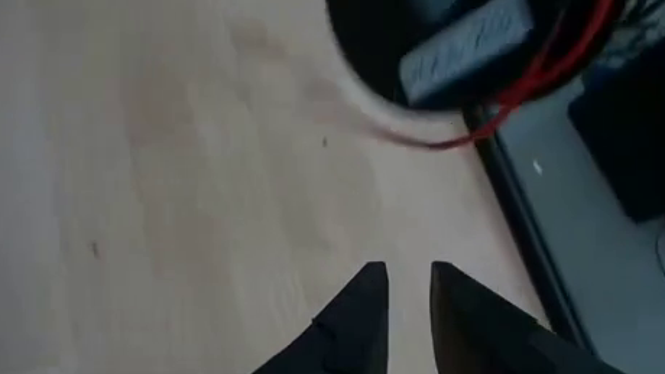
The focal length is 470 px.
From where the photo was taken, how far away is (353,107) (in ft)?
1.321

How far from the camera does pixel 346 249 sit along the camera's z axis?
0.340 m

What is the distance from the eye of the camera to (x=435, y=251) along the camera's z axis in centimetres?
37.4

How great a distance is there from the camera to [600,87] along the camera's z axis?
192.1 centimetres

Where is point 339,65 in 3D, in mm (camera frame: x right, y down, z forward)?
(7, -107, 417)

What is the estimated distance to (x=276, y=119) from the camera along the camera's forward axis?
36.3 cm

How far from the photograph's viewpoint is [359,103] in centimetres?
40.8

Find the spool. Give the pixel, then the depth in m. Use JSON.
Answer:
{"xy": [447, 26], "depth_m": 0.102}

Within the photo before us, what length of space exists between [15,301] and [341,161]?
225mm

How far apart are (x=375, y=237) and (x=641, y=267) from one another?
6.404 feet

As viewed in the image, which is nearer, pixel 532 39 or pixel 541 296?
pixel 532 39

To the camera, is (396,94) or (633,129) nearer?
(396,94)

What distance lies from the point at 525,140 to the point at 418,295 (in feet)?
5.585

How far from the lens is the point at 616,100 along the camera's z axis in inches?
73.85

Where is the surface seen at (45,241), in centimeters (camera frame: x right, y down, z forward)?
(-15.4, 3.0, 26.1)

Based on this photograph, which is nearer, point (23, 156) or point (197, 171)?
point (23, 156)

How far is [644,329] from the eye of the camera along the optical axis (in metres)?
1.668

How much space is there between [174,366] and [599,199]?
2054mm
